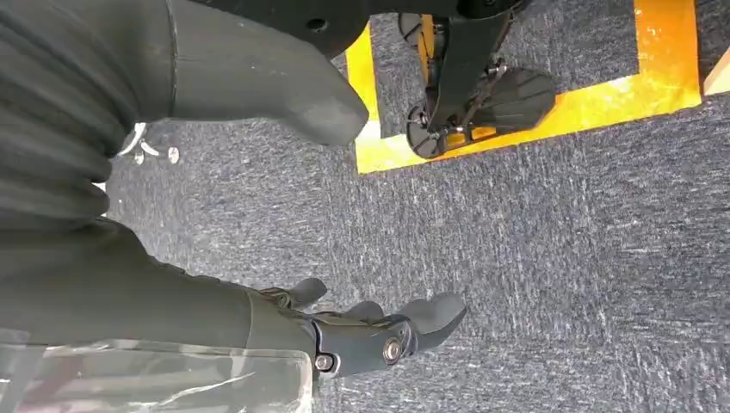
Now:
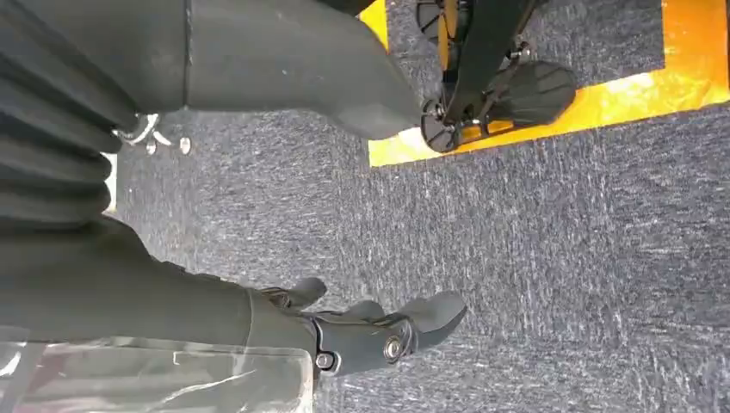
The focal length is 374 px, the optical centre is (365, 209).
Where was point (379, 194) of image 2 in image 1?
[368, 201]
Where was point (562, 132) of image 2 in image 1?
[544, 137]
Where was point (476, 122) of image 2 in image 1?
[460, 129]
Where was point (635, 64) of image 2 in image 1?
[611, 70]
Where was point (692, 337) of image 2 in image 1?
[672, 333]
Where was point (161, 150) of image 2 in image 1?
[149, 160]
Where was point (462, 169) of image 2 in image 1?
[448, 174]
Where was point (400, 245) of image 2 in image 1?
[391, 250]
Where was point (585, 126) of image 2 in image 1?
[566, 130]
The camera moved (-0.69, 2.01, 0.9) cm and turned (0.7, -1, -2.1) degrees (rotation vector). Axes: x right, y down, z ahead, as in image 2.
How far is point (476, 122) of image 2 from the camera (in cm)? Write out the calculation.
Match in image 1: (460, 129)
Lens distortion: small
Without the rotation = (460, 129) rotated by (-0.7, 1, 2.1) degrees = (470, 137)
Disparity in y = 137 - 122 = 15 px
Pixels from centre = 137 - 209 = -72 px
Depth = (focal length × move down - pixels from centre × move ahead) / disparity = (374 × 2.01 - (-72) × 0.9) / 15 = (751.74 - (-64.8)) / 15 = 816.54 / 15 = 54.4 cm
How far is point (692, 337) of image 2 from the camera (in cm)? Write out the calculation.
Match in image 1: (672, 333)
Lens distortion: small
Without the rotation = (672, 333) rotated by (-0.7, 1, 2.1) degrees = (680, 351)
Disparity in y = 351 - 337 = 14 px
Pixels from centre = 351 - 209 = 142 px
Depth = (focal length × move down - pixels from centre × move ahead) / disparity = (374 × 2.01 - 142 × 0.9) / 14 = (751.74 - 127.8) / 14 = 623.94 / 14 = 44.6 cm
